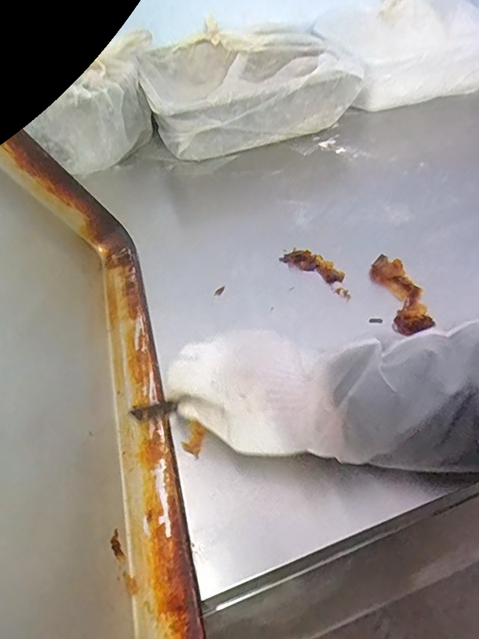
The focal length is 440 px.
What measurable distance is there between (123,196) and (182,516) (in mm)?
566

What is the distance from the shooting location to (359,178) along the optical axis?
0.649 metres

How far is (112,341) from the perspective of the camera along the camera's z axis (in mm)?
469

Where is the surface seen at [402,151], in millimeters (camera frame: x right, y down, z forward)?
(253, -260, 683)

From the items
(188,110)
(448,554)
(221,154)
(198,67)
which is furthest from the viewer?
(448,554)

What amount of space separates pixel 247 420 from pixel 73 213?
0.346 m

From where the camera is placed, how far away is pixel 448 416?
1.012 ft

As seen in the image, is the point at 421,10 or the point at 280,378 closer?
the point at 280,378

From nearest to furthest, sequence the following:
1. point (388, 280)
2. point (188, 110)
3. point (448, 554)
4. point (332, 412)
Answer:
point (332, 412), point (388, 280), point (188, 110), point (448, 554)

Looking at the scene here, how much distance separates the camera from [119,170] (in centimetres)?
72.5

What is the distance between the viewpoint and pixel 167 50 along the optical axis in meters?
0.789

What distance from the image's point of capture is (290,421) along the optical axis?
32.9 cm

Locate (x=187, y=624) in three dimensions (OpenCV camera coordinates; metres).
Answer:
(-0.034, 0.201, 0.289)

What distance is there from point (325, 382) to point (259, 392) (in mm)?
50

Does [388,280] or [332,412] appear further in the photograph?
[388,280]

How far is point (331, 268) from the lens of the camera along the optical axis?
1.686 ft

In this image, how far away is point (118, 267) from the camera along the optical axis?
1.782ft

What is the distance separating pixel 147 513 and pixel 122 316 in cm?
22.0

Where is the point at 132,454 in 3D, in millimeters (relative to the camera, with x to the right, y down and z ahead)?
(-92, 116, 380)

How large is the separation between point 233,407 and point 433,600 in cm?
90.7

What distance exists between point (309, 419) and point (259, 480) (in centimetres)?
11.3

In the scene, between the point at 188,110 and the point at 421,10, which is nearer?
the point at 188,110

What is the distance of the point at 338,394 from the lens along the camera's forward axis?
32.3 centimetres
